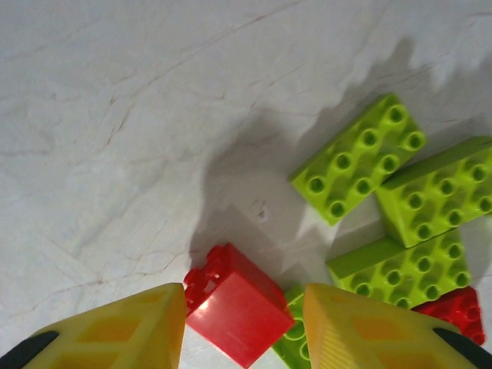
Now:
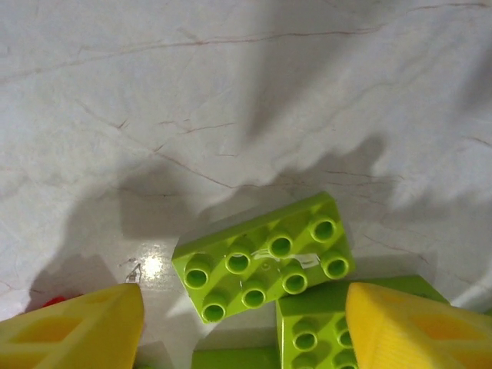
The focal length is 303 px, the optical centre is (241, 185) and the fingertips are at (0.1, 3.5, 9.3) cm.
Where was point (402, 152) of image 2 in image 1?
[427, 44]
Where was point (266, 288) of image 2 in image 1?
[369, 176]
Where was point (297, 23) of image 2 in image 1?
out of view
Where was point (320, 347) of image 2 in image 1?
[427, 207]
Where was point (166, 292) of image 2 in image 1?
[290, 218]
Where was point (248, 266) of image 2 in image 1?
[350, 162]
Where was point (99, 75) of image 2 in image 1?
[198, 66]
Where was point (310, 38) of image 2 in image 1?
out of view
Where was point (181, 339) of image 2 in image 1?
[313, 254]
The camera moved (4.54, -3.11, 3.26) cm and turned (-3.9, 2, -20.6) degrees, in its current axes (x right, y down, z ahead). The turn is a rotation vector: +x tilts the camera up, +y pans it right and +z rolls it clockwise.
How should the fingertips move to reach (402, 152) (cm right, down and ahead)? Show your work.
Match in image 1: (427, 44)
Lens distortion: small
Corrected for the turn = (427, 44) rotated by (3.9, -2, 20.6) degrees = (459, 96)
Shift in x = 459 - 402 = 57 px
Pixels from centre = 459 - 241 = 218 px
Depth = (focal length * move right - pixels from centre * move ahead) / shift = (303 * 4.54 - 218 * 3.26) / 57 = (1375.62 - 710.68) / 57 = 664.94 / 57 = 11.7 cm
Right of the camera = (x - centre x) * depth / focal length = (402 - 241) * 11.7 / 303 = 6.2 cm
Down from the camera = (y - centre y) * depth / focal length = (152 - 185) * 11.7 / 303 = -1.3 cm
From the fingertips = (right, down, depth) - fingertips = (6.2, -1.3, 11.7) - (0.1, 3.5, 9.3) = (6.1, -4.8, 2.4) cm
Between the fingers? no
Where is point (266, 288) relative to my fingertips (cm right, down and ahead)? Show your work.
Match in image 1: (369, 176)
Lens distortion: small
Corrected for the turn = (369, 176) rotated by (3.9, -2, 20.6) degrees = (356, 199)
Shift in x = 356 - 266 = 90 px
Pixels from centre = 356 - 241 = 115 px
Depth = (focal length * move right - pixels from centre * move ahead) / shift = (303 * 4.54 - 115 * 3.26) / 90 = (1375.62 - 374.9) / 90 = 1000.72 / 90 = 11.1 cm
Right of the camera = (x - centre x) * depth / focal length = (266 - 241) * 11.1 / 303 = 0.9 cm
Down from the camera = (y - centre y) * depth / focal length = (288 - 185) * 11.1 / 303 = 3.8 cm
From the fingertips = (right, down, depth) - fingertips = (0.9, 3.8, 11.1) - (0.1, 3.5, 9.3) = (0.8, 0.3, 1.8) cm
Between the fingers? no
